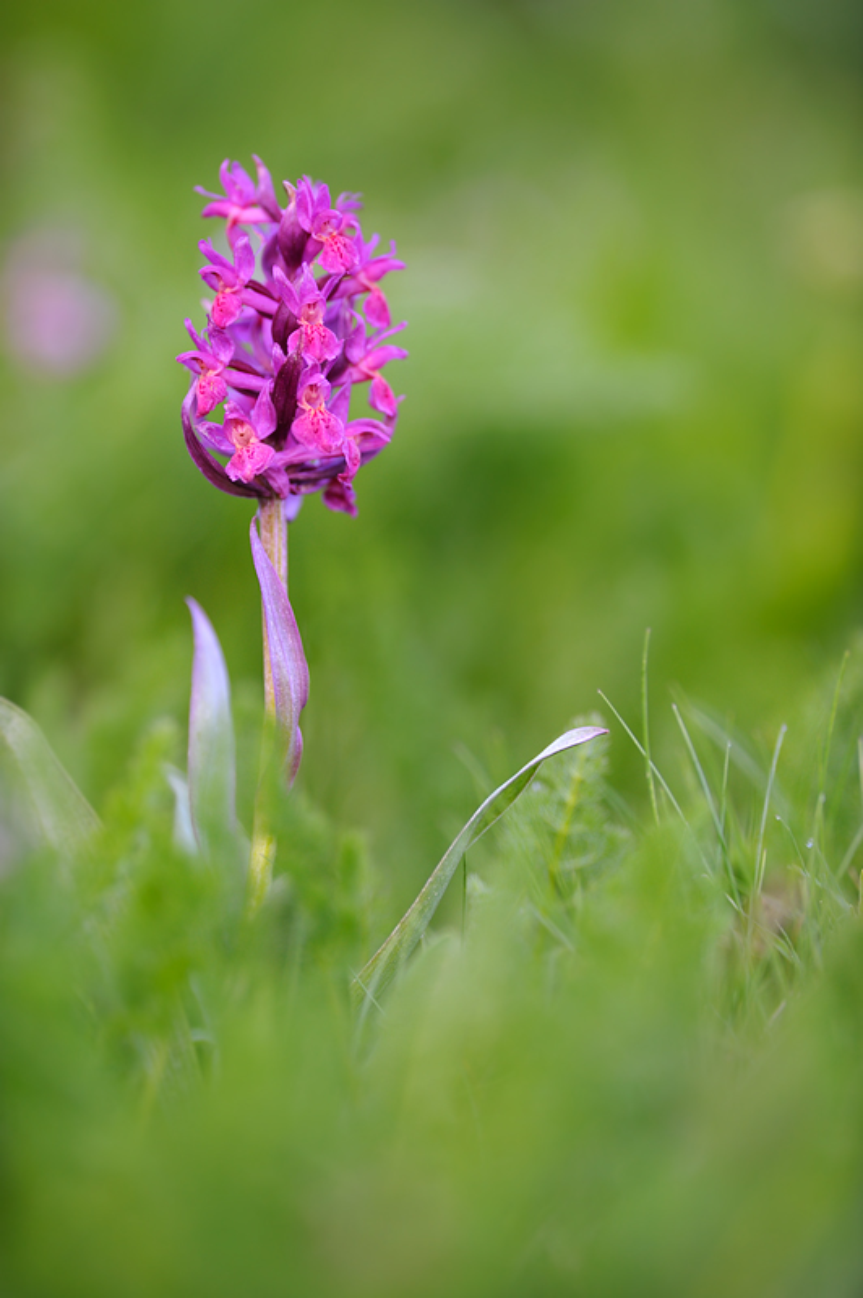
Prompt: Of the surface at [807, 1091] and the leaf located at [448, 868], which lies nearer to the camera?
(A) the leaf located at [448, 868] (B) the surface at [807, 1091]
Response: B

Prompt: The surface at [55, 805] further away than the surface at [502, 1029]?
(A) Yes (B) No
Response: A

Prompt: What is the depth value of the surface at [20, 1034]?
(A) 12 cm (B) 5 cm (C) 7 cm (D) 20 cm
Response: D

